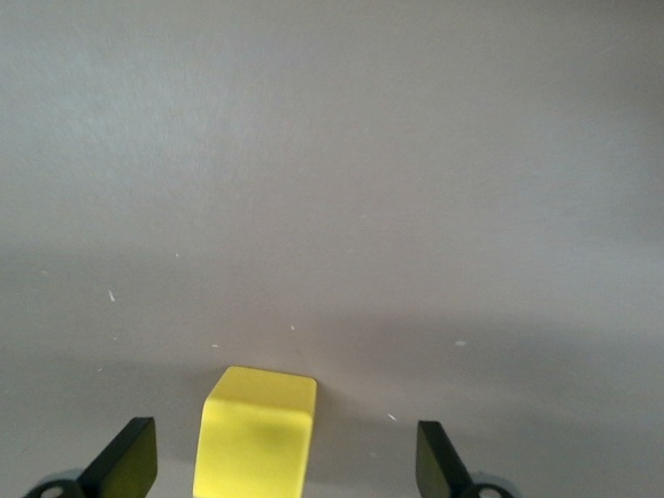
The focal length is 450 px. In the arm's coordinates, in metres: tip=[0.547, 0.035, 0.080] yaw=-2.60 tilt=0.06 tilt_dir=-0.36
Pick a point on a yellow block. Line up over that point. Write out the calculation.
Yellow block: at (260, 412)
Spot straight below the gripper: (304, 367)
Offset right in the image ≈ -0.018 m
Offset up in the image ≈ -0.008 m
Image right, in the arm's axes = (cos(yaw), sin(yaw)) = (cos(-2.60), sin(-2.60)) = (-0.857, -0.516)
Image up, in the arm's axes = (-sin(yaw), cos(yaw)) = (0.516, -0.857)
Move = offset right × image right + offset up × image up = -0.018 × (-0.857, -0.516) + (-0.008) × (0.516, -0.857) = (0.011, 0.016) m
New position = tip + move = (0.547, 0.035) + (0.011, 0.016) = (0.558, 0.051) m
Distance to move = √(0.011² + 0.016²) = 0.019 m
Lined up to begin with (within 0.02 m)? 0.019 < 0.02, so yes
